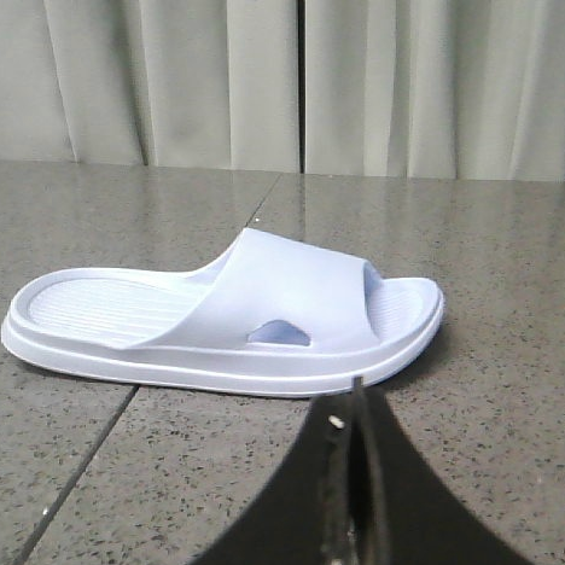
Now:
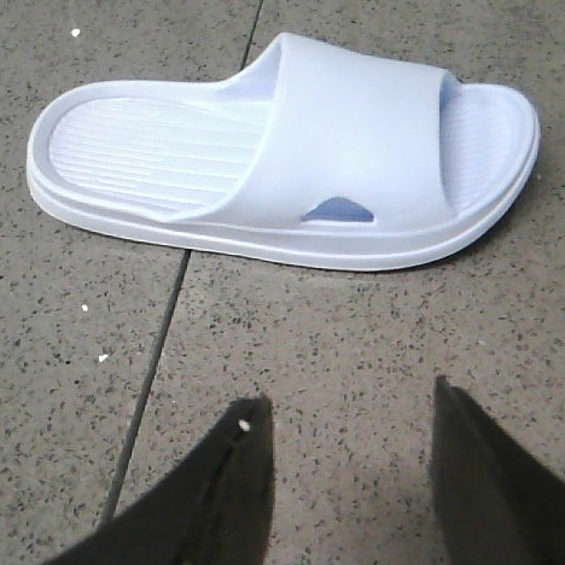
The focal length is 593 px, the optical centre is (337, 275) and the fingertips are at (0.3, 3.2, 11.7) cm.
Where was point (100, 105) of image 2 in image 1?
[82, 283]
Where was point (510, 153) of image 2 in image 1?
[422, 309]
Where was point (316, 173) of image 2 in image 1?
[262, 300]
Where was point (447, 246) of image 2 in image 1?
[376, 370]
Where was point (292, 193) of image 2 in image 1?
[238, 315]
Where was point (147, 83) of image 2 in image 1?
[125, 270]
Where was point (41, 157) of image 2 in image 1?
[22, 307]
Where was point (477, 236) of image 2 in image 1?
[401, 364]
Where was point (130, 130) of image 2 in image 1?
[104, 298]
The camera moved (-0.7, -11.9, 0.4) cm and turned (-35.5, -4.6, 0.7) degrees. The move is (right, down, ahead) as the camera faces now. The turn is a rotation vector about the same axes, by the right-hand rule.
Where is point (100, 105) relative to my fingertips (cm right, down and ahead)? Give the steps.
Same point in image 1: (82, 283)
Lens distortion: small
With the camera's turn undone = (82, 283) rotated by (35.5, 4.6, -0.7) degrees = (89, -125)
Shift in y = -125 - 105 = -230 px
Pixels from centre = -125 - 275 = -400 px
Depth = (focal length * move down - pixels from centre * move ahead) / shift = (593 * (-11.9) - (-400) * 0.4) / (-230) = (-7056.7 - (-160)) / (-230) = -6896.7 / (-230) = 30.0 cm
Right of the camera = (x - centre x) * depth / focal length = (100 - 337) * 30.0 / 593 = -12.0 cm
Down from the camera = (y - centre y) * depth / focal length = (105 - 275) * 30.0 / 593 = -8.6 cm
From the fingertips = (right, down, depth) - fingertips = (-12.0, -8.6, 30.0) - (0.3, 3.2, 11.7) = (-12.3, -11.8, 18.3) cm
If I closed now, would that point be between the fingertips? no
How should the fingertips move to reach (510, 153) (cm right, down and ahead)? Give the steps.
Same point in image 1: (422, 309)
Lens distortion: small
With the camera's turn undone = (422, 309) rotated by (35.5, 4.6, -0.7) degrees = (491, -104)
Shift in y = -104 - 153 = -257 px
Pixels from centre = -104 - 275 = -379 px
Depth = (focal length * move down - pixels from centre * move ahead) / shift = (593 * (-11.9) - (-379) * 0.4) / (-257) = (-7056.7 - (-151.6)) / (-257) = -6905.1 / (-257) = 26.9 cm
Right of the camera = (x - centre x) * depth / focal length = (510 - 337) * 26.9 / 593 = 7.8 cm
Down from the camera = (y - centre y) * depth / focal length = (153 - 275) * 26.9 / 593 = -5.5 cm
From the fingertips = (right, down, depth) - fingertips = (7.8, -5.5, 26.9) - (0.3, 3.2, 11.7) = (7.5, -8.7, 15.2) cm
If I closed now, would that point be between the fingertips? no
